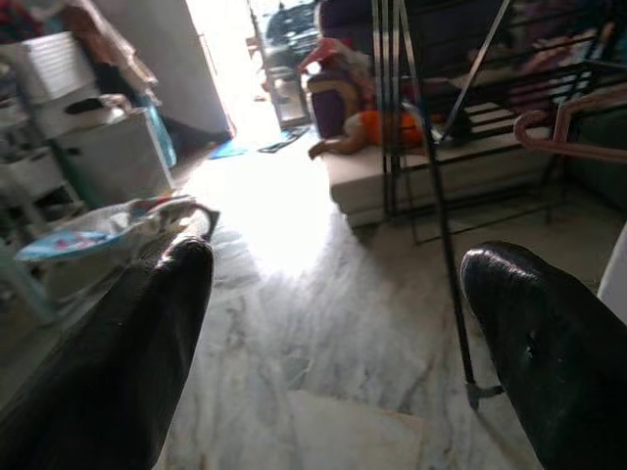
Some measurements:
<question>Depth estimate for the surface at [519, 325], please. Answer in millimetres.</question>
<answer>79 millimetres</answer>
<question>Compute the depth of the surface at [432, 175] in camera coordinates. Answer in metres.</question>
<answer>0.766 metres</answer>
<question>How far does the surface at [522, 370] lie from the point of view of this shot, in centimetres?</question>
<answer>7.8 centimetres</answer>
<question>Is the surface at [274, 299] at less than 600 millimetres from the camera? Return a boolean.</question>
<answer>False</answer>
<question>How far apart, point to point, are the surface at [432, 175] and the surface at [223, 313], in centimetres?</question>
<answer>82.5 centimetres</answer>
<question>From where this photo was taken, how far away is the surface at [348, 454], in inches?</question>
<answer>32.5 inches</answer>
